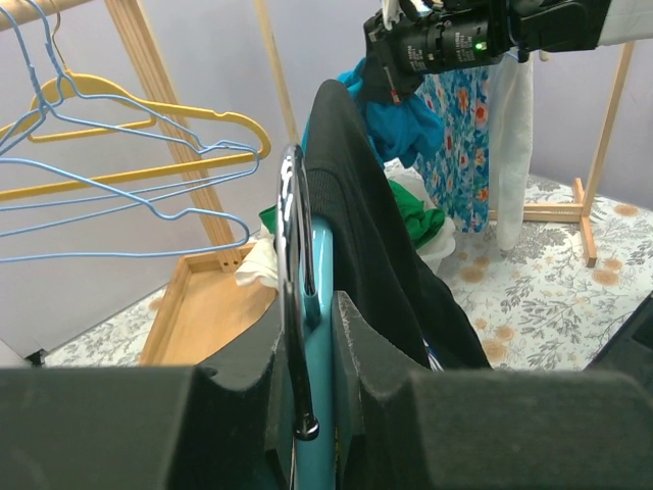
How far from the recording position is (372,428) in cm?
5.2

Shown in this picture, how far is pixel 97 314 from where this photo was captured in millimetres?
873

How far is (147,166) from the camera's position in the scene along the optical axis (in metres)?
0.812

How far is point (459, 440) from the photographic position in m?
0.030

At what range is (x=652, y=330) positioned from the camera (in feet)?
1.968

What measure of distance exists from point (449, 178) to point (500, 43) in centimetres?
30.5

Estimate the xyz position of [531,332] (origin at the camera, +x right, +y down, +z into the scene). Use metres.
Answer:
(0.343, 0.134, 0.640)

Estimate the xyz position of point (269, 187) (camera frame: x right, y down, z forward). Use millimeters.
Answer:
(-122, -155, 1011)

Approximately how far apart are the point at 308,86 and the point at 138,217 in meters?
0.498

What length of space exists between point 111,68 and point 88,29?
6.6cm

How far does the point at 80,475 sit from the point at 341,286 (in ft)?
0.459

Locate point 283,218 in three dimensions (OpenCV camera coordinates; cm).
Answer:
(-0.9, -0.7, 10.1)

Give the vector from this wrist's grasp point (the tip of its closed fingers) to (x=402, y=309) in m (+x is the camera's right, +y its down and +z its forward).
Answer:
(0.049, 0.017, 0.080)

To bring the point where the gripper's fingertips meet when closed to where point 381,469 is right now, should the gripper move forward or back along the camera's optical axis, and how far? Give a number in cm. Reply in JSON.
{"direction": "back", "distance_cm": 9.8}

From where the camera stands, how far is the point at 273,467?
2.79 inches

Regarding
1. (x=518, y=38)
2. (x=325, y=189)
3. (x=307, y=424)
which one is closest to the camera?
(x=307, y=424)

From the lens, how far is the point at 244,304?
2.644 feet

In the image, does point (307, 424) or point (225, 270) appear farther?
point (225, 270)

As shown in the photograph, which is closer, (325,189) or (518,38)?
(325,189)

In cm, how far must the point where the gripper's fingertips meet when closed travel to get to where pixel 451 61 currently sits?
38.4

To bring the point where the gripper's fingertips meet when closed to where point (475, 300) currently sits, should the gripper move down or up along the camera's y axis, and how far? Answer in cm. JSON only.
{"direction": "down", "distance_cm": 7.4}

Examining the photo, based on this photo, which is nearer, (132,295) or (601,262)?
(601,262)

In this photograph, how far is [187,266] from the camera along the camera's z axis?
2.948 feet

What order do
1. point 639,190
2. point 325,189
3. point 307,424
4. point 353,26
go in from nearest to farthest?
point 307,424, point 325,189, point 639,190, point 353,26

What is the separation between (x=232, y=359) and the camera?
8.1cm

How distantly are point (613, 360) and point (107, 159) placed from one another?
0.922 metres

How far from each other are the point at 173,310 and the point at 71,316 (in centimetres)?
23.4
